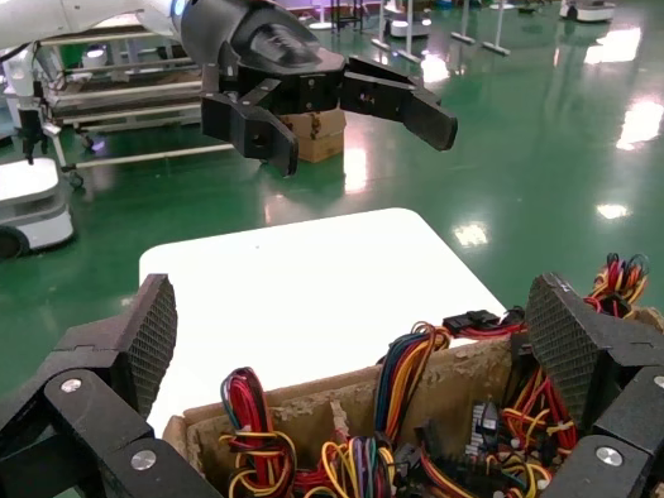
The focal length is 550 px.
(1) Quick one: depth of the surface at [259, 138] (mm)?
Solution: 293 mm
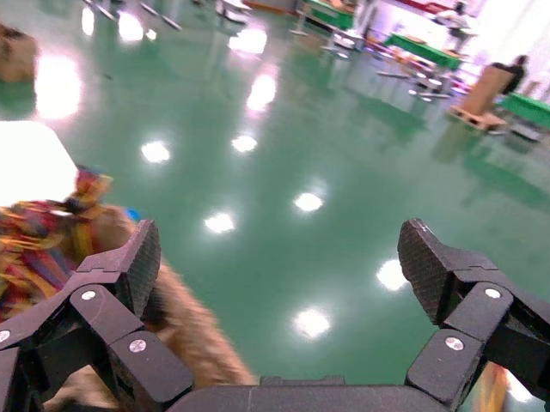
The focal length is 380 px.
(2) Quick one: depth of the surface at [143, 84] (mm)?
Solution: 2861 mm
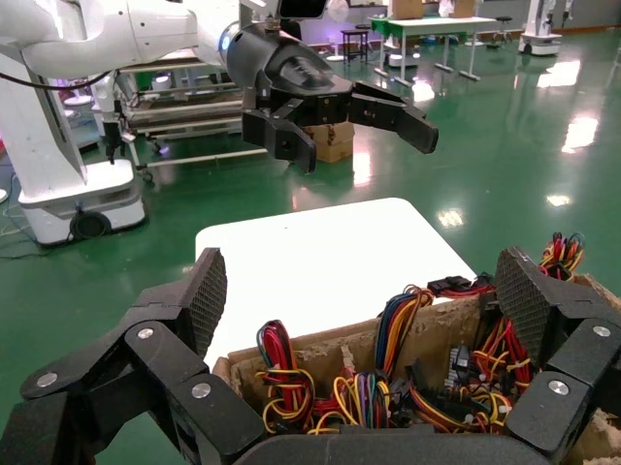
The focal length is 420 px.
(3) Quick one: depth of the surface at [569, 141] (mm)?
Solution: 2927 mm
